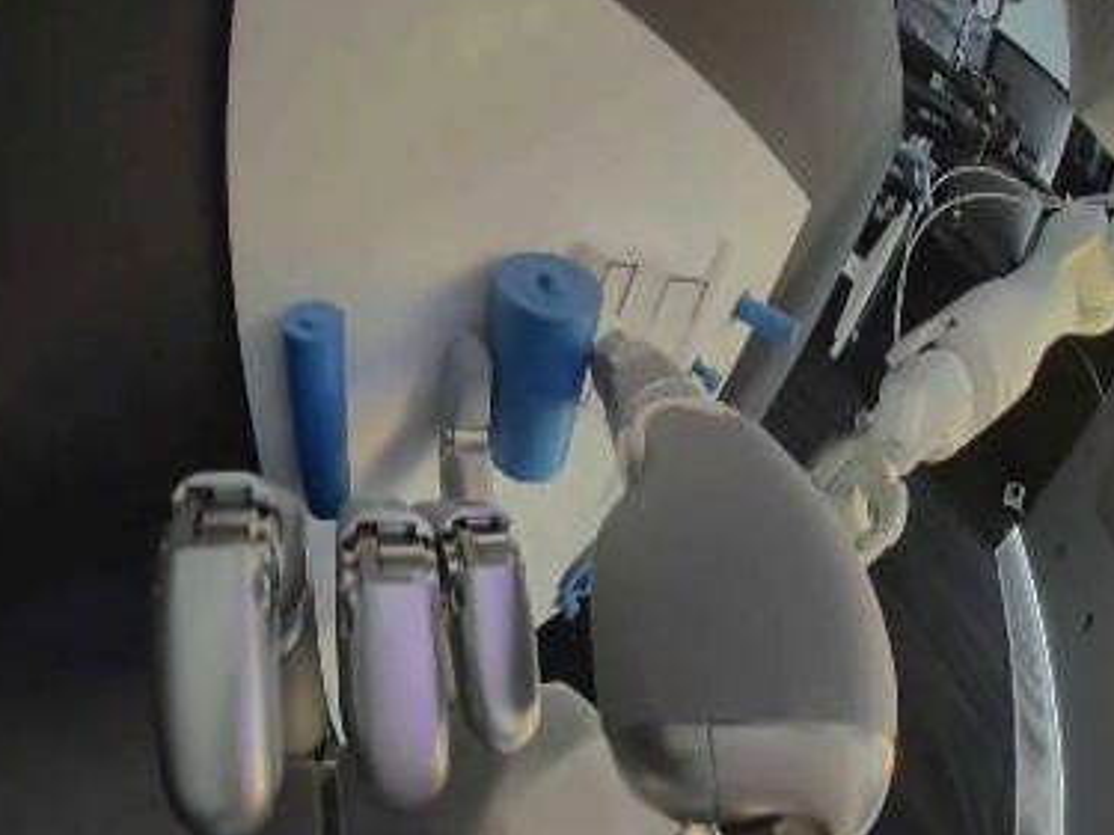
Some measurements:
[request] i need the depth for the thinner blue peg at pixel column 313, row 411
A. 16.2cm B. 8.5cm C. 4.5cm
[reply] B
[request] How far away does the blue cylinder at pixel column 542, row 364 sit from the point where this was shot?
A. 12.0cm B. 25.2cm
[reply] A
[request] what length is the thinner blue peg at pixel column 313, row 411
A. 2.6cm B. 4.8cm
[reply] B
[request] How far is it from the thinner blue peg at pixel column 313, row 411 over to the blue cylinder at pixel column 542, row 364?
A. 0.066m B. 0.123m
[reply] A
